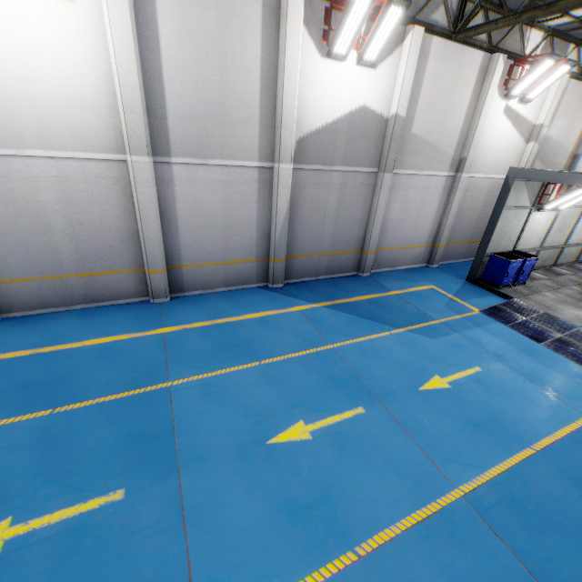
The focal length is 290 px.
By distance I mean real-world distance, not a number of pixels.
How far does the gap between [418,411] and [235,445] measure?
3731mm

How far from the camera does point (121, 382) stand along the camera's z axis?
607 cm

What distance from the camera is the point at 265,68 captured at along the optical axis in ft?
25.0

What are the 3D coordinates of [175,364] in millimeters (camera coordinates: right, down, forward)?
(-2658, 1678, 6672)

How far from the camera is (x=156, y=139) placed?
7344mm

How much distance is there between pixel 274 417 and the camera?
18.3 ft

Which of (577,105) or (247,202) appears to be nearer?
(247,202)

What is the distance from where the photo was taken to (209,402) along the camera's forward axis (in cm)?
579

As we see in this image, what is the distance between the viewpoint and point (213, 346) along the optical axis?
24.1ft

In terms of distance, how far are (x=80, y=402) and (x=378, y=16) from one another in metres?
11.3

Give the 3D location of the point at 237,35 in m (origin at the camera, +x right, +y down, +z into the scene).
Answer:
(-1.29, -6.23, 7.08)

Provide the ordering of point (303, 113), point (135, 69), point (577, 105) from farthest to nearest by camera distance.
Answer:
point (577, 105) → point (303, 113) → point (135, 69)

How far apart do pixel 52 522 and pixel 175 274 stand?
6.33 metres

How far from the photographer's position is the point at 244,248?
9.62 meters

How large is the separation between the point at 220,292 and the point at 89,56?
21.4 ft

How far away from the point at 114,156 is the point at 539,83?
14.8m

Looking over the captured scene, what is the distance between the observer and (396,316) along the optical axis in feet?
30.7

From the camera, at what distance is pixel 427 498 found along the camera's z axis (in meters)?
4.49

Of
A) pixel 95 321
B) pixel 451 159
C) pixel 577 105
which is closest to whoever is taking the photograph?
pixel 95 321

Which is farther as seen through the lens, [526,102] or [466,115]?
[526,102]

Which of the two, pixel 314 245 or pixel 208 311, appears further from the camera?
pixel 314 245

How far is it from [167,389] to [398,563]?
4.76 m

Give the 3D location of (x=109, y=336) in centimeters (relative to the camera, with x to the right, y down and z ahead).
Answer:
(-461, 114, 739)
